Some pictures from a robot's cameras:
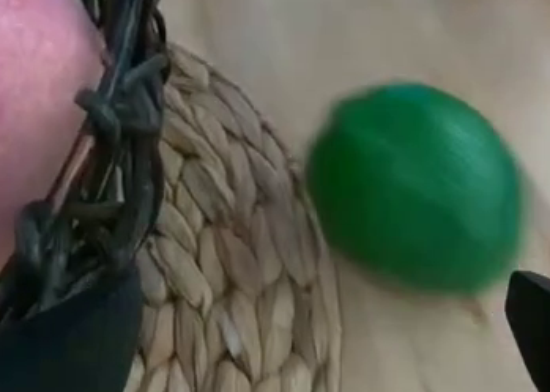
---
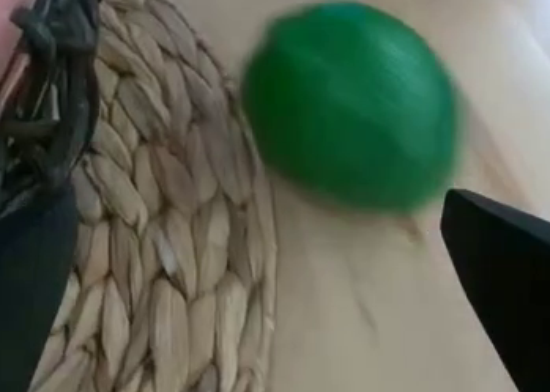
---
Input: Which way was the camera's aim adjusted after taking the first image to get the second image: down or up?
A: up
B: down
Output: B
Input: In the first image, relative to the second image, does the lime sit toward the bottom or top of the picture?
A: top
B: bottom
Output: B
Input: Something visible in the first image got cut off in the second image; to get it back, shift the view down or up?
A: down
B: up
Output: B
